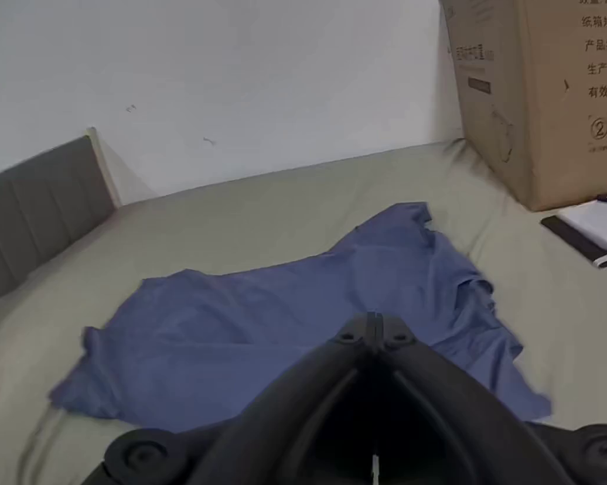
<question>I need to know: is the spot at column 562, row 315 nearer the camera than the spot at column 331, row 47 is? True or false?</question>
<answer>True</answer>
<question>I need to know: is the spot at column 339, row 193 nearer the camera than the spot at column 604, row 407 is? True or false?</question>
<answer>False</answer>
<question>I need to know: is the spot at column 561, row 396 nearer the camera than the spot at column 149, row 379 is? True or false?</question>
<answer>True</answer>
<question>Does the spot at column 490, row 59 sit beyond the 35 cm mark from the camera? True or false?</question>
<answer>True</answer>
<question>Based on this photo, what's the distance between the spot at column 561, row 396 and the spot at column 490, row 59? (in cm) A rough figure will do.</question>
<answer>63</answer>
<question>From the spot at column 331, row 47, how far is the spot at column 339, row 193? (in cm) A rough figure will do.</question>
<answer>52</answer>
